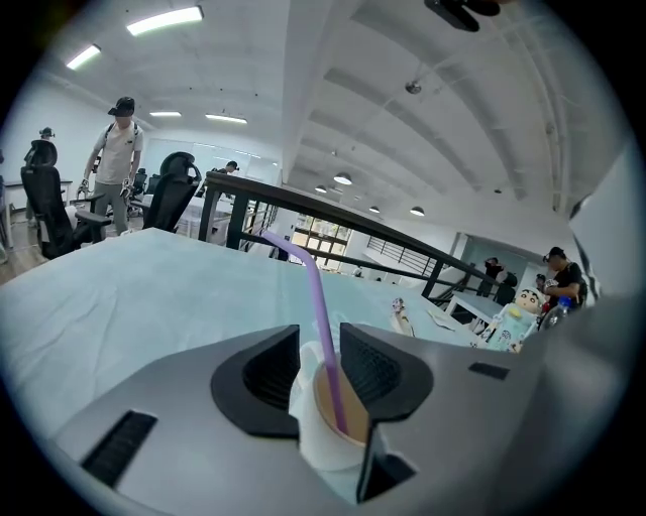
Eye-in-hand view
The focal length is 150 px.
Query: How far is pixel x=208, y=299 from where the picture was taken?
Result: It's 225 millimetres away.
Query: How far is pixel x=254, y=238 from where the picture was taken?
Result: It's 653 millimetres away.
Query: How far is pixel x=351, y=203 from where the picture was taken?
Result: It's 6757 millimetres away.
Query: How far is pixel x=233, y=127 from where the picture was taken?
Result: It's 3332 millimetres away.
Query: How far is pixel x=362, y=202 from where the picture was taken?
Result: It's 6718 millimetres away.
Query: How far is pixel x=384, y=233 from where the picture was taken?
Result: It's 768 millimetres away.
